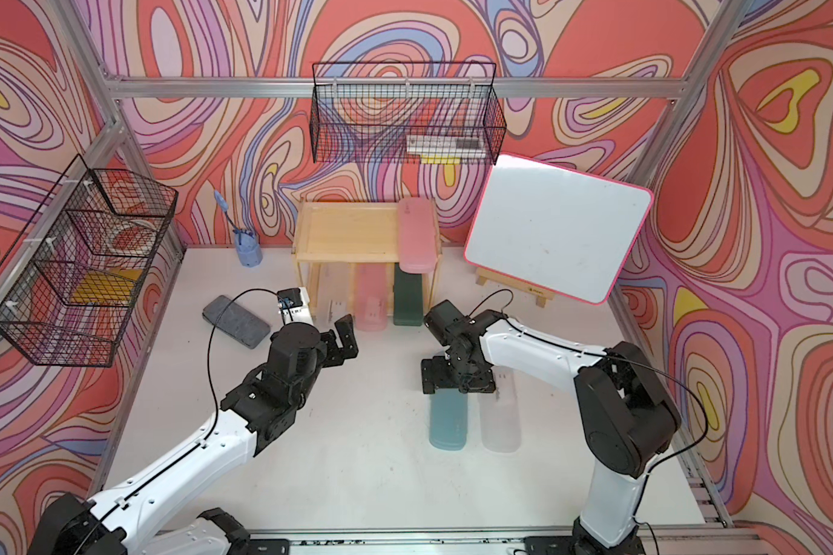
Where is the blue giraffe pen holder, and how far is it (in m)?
(249, 252), 1.147 m
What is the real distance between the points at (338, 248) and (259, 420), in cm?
45.0
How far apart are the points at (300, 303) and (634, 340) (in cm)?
83.2
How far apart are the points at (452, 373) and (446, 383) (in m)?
0.03
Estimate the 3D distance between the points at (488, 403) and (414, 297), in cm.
29.1
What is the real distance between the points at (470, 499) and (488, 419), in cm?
16.0
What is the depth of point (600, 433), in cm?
50.8
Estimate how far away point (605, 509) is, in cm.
60.4
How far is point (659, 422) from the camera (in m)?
0.51
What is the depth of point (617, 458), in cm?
50.6
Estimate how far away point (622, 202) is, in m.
0.95
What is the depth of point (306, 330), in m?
0.62
